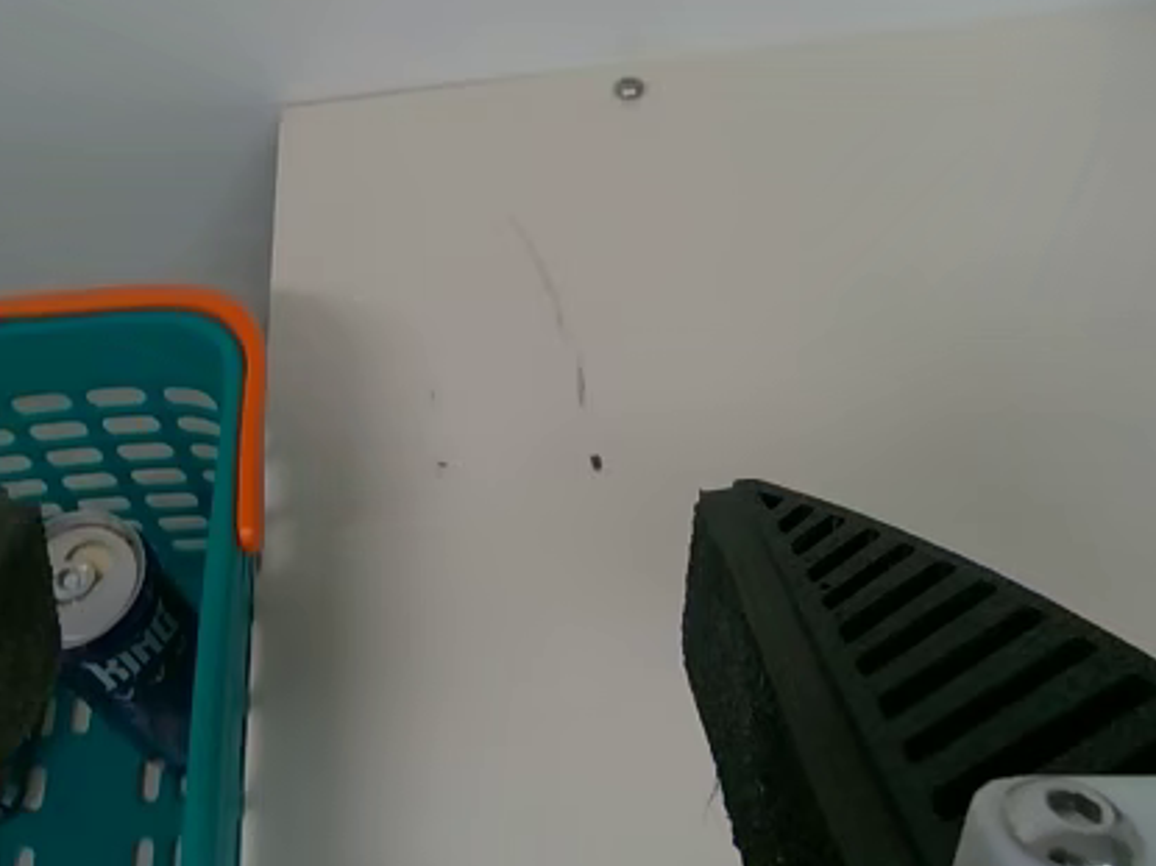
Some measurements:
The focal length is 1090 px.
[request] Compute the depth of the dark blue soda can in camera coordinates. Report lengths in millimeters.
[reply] ~386 mm.
